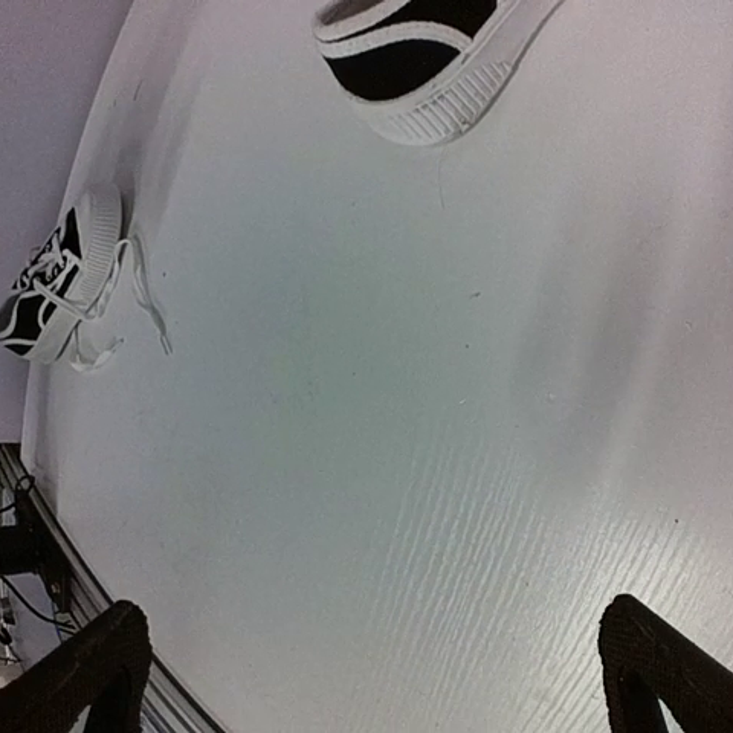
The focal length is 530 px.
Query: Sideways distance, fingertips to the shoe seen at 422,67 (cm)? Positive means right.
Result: +1.9
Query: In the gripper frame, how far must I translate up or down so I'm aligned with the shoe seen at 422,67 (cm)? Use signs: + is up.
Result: +11.4
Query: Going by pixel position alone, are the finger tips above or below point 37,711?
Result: above
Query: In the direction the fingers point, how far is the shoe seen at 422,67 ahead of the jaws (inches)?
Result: 7.2
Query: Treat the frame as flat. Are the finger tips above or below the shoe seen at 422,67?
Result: below
